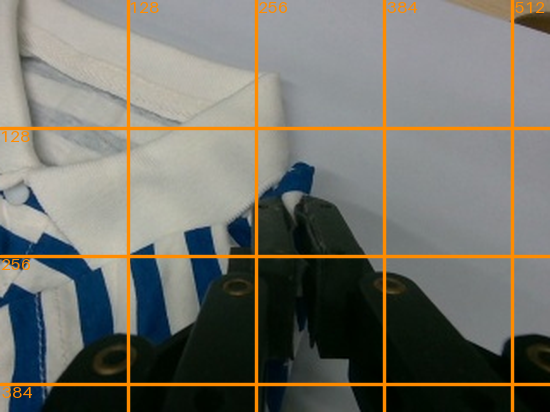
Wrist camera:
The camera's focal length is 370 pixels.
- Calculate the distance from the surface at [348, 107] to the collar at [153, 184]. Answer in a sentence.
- The segment joining the surface at [348, 107] and the collar at [153, 184] has a length of 0.07 metres.
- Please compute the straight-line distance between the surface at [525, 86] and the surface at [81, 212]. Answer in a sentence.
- Measured in 3D, the distance from the surface at [525, 86] to the surface at [81, 212] is 0.16 metres.
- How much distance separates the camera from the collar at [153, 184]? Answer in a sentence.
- In this image, the depth of the collar at [153, 184] is roughly 0.12 metres.
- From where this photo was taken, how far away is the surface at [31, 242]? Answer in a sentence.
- The estimated depth of the surface at [31, 242] from the camera is 0.12 metres.
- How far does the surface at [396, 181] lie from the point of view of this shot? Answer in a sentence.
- From the viewpoint of this photo, the surface at [396, 181] is 0.12 metres away.
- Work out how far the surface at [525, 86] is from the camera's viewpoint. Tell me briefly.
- The surface at [525, 86] sits 0.13 metres from the camera.
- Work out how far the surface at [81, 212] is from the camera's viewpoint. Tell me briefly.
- The surface at [81, 212] sits 0.12 metres from the camera.
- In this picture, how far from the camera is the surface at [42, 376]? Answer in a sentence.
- From the lens, the surface at [42, 376] is about 0.11 metres away.
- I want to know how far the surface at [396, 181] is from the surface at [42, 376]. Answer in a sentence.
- Taking depth into account, the surface at [396, 181] and the surface at [42, 376] are 0.12 metres apart.
